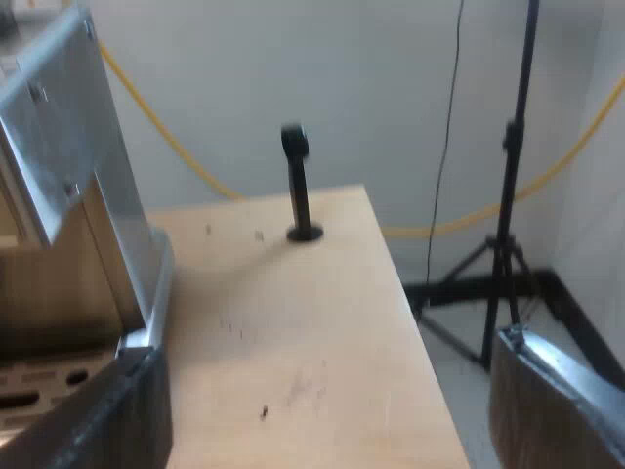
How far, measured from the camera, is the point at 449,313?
1685mm

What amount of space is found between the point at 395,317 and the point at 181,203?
2.875 feet

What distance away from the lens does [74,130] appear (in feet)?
1.481

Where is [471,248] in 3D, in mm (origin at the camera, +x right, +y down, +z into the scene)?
(396, 9, 1582)

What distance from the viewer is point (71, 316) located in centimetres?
54.9

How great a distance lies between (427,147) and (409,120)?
0.272 ft

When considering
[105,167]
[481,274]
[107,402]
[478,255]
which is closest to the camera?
[107,402]

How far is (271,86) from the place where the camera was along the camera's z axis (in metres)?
1.261

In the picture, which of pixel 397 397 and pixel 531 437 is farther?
pixel 397 397

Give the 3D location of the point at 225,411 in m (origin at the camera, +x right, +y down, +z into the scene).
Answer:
(-0.088, 0.152, 0.546)

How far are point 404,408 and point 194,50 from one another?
3.001ft

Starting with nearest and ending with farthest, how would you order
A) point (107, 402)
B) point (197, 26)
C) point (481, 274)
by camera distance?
point (107, 402) → point (197, 26) → point (481, 274)

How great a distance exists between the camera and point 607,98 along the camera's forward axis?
50.61 inches

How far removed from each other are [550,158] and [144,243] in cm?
113.4

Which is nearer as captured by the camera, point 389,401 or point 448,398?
point 389,401

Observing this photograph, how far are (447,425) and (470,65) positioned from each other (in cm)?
96.4

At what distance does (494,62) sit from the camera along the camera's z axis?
1289 mm

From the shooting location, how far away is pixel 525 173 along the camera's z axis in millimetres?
1465

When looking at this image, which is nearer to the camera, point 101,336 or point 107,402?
point 107,402

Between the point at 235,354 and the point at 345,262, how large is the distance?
18.7cm

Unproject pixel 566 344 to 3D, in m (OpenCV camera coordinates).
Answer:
(0.641, 0.259, 1.570)

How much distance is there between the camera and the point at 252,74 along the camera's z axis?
1.242 m

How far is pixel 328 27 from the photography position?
120.5cm
